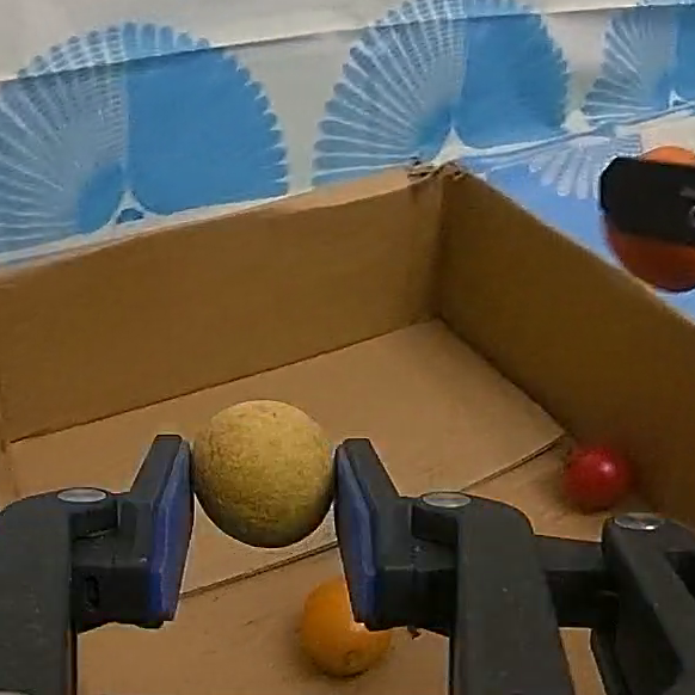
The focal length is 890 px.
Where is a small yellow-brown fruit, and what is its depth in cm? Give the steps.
Location: (263, 456)
Endpoints: (262, 400), (262, 546)
Apparent size = 546 − 400 = 146 px
Actual size ≈ 2.4 cm
Distance = focal length × actual size / apparent size = 890 × 2.4 / 146 = 14.6 cm
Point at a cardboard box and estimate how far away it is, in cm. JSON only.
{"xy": [442, 327], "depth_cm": 52.2}
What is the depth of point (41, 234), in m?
0.647
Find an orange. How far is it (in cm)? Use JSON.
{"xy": [674, 268], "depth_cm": 18.2}
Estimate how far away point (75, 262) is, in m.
0.422
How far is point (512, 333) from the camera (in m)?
0.465
